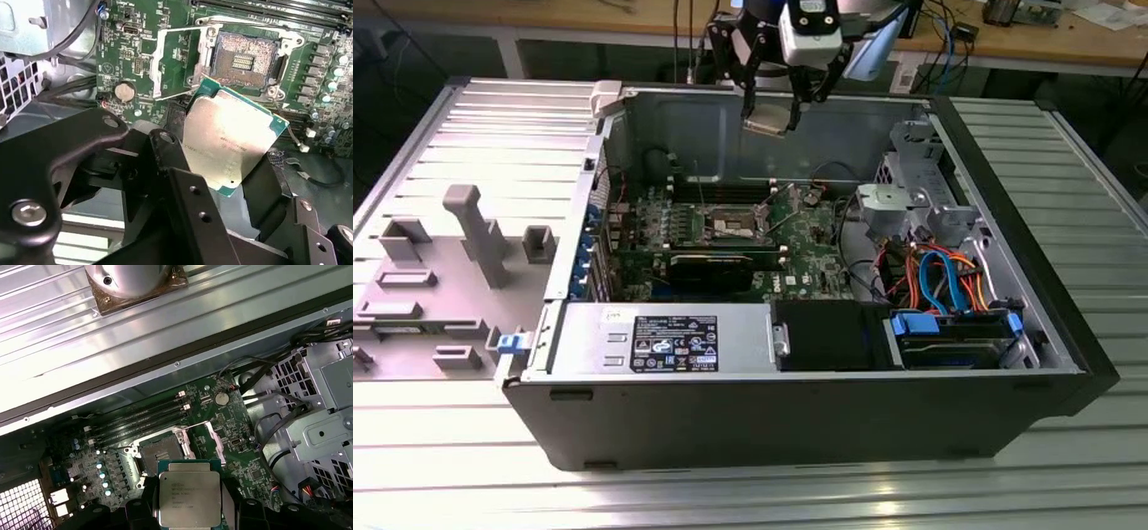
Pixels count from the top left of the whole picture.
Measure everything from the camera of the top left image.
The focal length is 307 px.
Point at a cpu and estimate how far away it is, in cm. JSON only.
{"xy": [233, 146], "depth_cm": 14.6}
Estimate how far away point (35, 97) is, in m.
0.319
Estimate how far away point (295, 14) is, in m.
0.271
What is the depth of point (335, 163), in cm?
34.1
